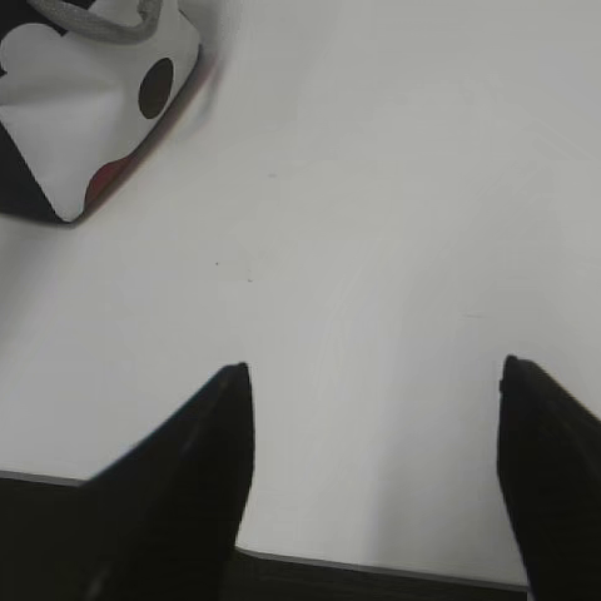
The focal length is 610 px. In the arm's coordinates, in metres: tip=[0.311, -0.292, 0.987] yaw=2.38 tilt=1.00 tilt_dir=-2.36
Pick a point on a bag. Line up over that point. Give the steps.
Bag: pixel (79, 75)
Going straight down, the gripper lands at: (348, 571)
Gap right in the image ≈ -0.176 m
Gap up in the image ≈ 0.285 m
Image right, in the arm's axes = (cos(yaw), sin(yaw)) = (cos(2.38), sin(2.38)) = (-0.724, 0.690)
Image up, in the arm's axes = (-sin(yaw), cos(yaw)) = (-0.690, -0.724)
Move = gap right × image right + gap up × image up = -0.176 × (-0.724, 0.690) + 0.285 × (-0.690, -0.724) = (-0.069, -0.328) m
Target = tip + move = (0.311, -0.292) + (-0.069, -0.328) = (0.242, -0.620) m
Distance to move = √((-0.069)² + (-0.328)²) = 0.335 m
Lined up before the move (within 0.02 m)? 0.335 ≥ 0.02, so no
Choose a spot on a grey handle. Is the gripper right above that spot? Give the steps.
Grey handle: pixel (75, 19)
Going straight down, the gripper lands at: (348, 571)
Gap right in the image ≈ -0.164 m
Gap up in the image ≈ 0.284 m
Image right, in the arm's axes = (cos(yaw), sin(yaw)) = (cos(2.38), sin(2.38)) = (-0.724, 0.690)
Image up, in the arm's axes = (-sin(yaw), cos(yaw)) = (-0.690, -0.724)
Move = gap right × image right + gap up × image up = -0.164 × (-0.724, 0.690) + 0.284 × (-0.690, -0.724) = (-0.077, -0.319) m
Target = tip + move = (0.311, -0.292) + (-0.077, -0.319) = (0.234, -0.611) m
Distance to move = √((-0.077)² + (-0.319)²) = 0.328 m
Lined up (within 0.02 m)? 0.328 ≥ 0.02, so no
